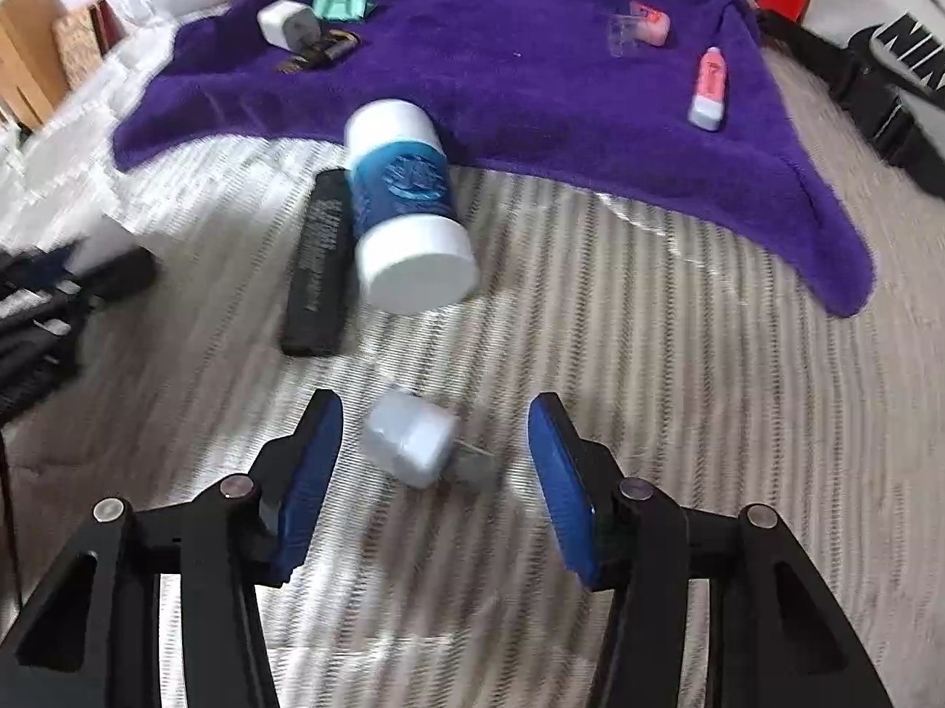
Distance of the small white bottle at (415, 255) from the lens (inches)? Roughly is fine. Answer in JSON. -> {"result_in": 5}
